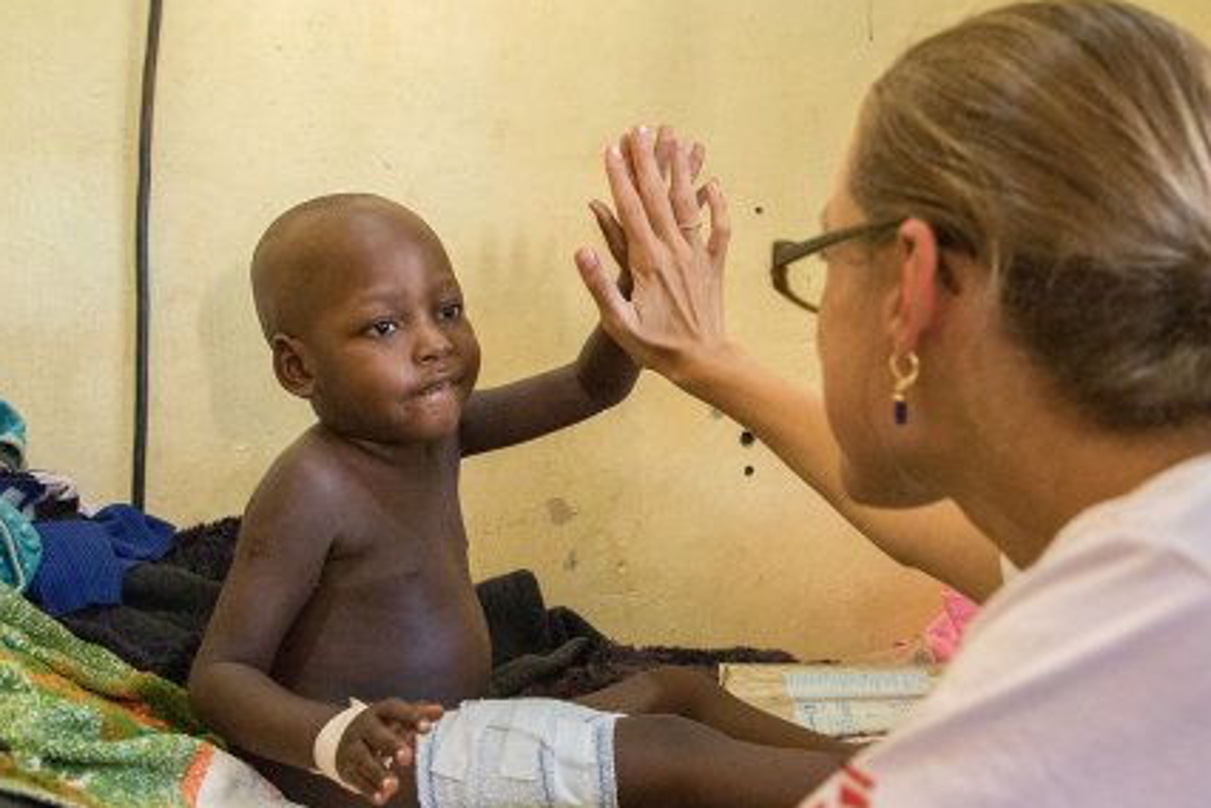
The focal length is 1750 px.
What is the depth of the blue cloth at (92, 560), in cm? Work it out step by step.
Endpoints: (34, 570), (173, 542)
Physical size ≈ 17.9 cm
Apparent size = √((173 - 34)² + (570 - 542)²) = 142 px
Distance from the camera = focal length × physical size / apparent size = 1750 × 17.9 / 142 = 220.6 cm
